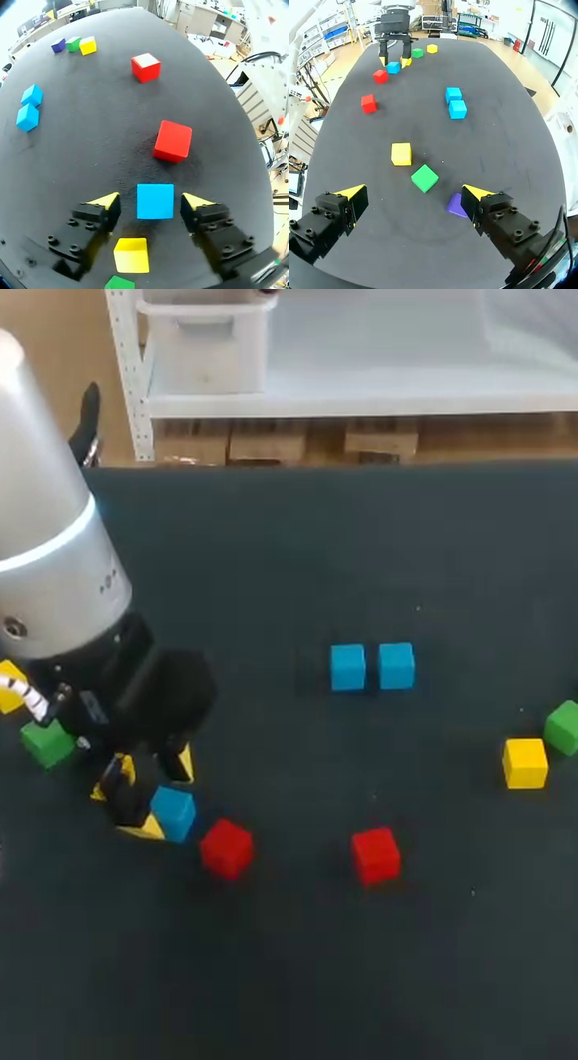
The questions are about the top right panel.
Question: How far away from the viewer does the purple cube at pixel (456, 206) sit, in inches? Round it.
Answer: about 7 in

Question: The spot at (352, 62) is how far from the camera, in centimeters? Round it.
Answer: about 186 cm

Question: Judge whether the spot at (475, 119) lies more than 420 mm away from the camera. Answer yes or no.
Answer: no

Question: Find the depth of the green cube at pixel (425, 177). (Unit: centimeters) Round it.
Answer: about 19 cm

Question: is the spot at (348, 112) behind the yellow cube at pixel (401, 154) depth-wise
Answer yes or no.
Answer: yes

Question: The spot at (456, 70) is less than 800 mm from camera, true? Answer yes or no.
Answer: yes

